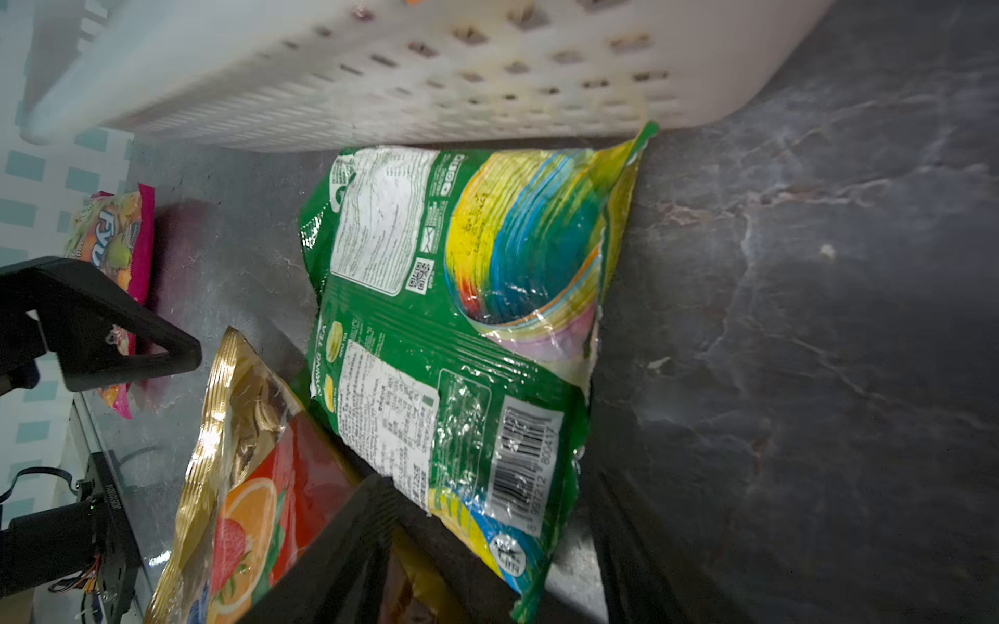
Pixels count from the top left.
(1) Please estimate how far the white basket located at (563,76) lies ahead of the gripper tips along its pointing axis. Roughly is fine.
Solution: 24mm
(2) Is the white basket located at the right of the gripper, in this picture?
a: No
b: Yes
Solution: b
(3) How much up or down, in gripper terms, separates the jaws' aim from the white basket?
a: up 95mm
b: down 95mm
Solution: a
